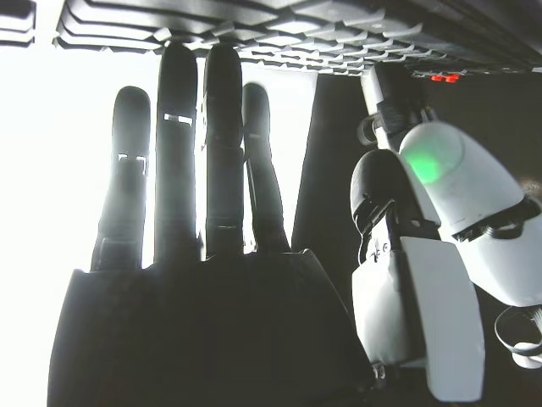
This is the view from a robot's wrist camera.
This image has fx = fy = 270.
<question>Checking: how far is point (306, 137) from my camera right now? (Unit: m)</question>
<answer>The camera is 0.481 m from point (306, 137).</answer>
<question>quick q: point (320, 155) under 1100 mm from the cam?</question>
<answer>yep</answer>
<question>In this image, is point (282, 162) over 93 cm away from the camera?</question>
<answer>nope</answer>
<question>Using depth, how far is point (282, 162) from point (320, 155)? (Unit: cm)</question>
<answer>Roughly 7.7 cm in a straight line.</answer>
